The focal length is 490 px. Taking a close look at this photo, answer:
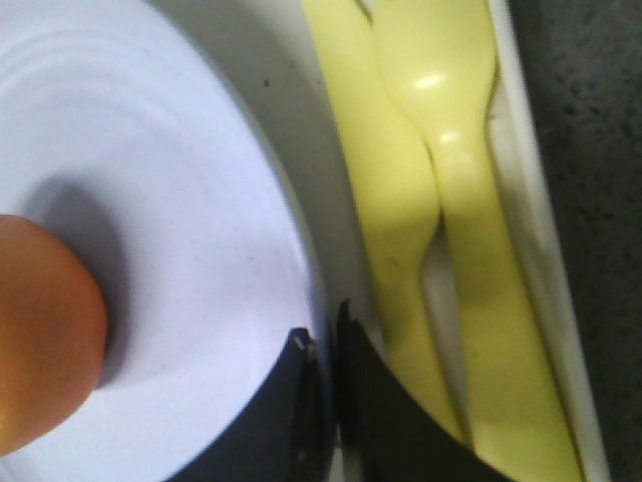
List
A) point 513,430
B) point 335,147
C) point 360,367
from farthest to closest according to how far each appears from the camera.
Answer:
point 335,147 > point 513,430 > point 360,367

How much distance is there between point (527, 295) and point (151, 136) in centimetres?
11.5

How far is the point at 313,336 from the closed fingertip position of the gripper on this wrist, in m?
0.01

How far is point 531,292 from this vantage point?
4.23 inches

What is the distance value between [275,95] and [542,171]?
7.6cm

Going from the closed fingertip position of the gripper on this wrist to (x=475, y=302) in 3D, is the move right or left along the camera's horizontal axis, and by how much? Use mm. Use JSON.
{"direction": "right", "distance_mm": 33}

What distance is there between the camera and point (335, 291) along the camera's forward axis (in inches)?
5.34

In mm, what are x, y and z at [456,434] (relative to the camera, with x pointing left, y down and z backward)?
(-33, 48, -117)

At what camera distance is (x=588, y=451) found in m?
0.10

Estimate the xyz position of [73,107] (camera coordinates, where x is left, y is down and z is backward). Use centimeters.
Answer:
(8.1, -4.0, -16.6)

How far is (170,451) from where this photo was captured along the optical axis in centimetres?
16.5

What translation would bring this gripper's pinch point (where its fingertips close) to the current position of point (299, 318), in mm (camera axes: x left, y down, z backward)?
(8, -7, -19)

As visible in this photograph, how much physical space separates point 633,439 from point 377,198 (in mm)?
76

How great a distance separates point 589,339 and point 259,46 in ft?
0.38

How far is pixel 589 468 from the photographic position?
4.07 inches

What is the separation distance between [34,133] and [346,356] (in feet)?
0.48

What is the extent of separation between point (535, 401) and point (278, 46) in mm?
112

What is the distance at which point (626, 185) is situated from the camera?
10.3 cm

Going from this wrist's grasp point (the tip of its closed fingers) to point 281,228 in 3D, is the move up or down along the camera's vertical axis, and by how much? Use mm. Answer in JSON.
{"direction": "up", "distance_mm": 32}

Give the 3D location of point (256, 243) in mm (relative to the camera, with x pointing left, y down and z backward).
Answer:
(17, 4, -140)

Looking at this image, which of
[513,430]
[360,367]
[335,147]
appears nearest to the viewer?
[360,367]

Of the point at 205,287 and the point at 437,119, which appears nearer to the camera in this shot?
the point at 437,119

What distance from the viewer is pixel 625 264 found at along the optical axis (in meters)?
0.10

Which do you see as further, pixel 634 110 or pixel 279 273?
pixel 279 273

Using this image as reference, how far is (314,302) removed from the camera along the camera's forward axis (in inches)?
4.66

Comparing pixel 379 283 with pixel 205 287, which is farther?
pixel 205 287

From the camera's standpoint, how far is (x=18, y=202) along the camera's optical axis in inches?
7.37
